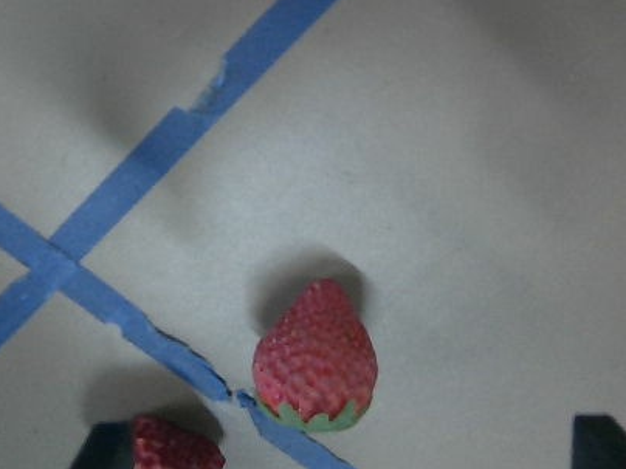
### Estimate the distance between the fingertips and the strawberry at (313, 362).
0.019 metres

